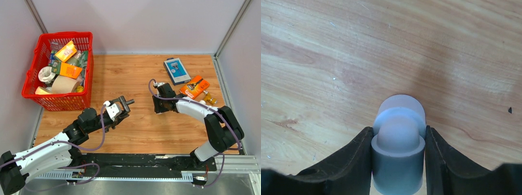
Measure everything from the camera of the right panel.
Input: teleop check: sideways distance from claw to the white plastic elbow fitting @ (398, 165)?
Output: 0.6 centimetres to the right
